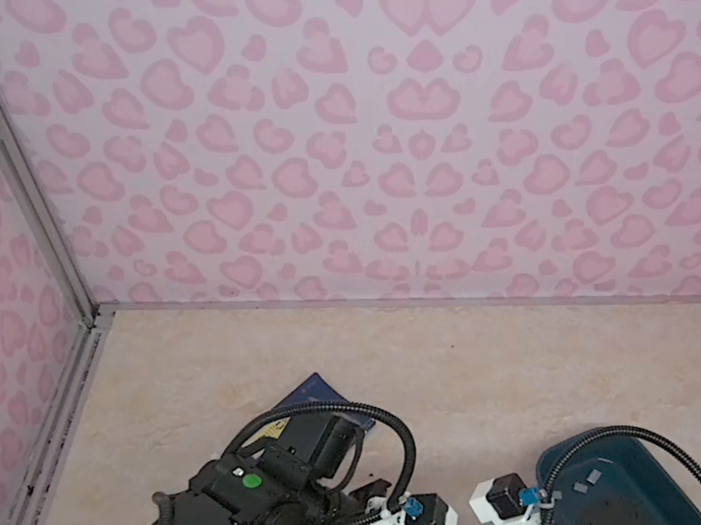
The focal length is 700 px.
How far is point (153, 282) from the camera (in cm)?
123.8
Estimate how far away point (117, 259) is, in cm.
119.1
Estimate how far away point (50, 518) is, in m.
0.987
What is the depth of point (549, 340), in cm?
119.0
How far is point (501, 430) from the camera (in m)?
1.070
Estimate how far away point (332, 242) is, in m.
1.166
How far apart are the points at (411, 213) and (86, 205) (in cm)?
51.8
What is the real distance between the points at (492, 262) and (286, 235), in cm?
35.3
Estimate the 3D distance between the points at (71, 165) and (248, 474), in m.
0.711
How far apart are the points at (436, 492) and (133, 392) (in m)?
0.679
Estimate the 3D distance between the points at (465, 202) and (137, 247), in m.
0.554
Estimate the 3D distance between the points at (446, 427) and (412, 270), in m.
0.307
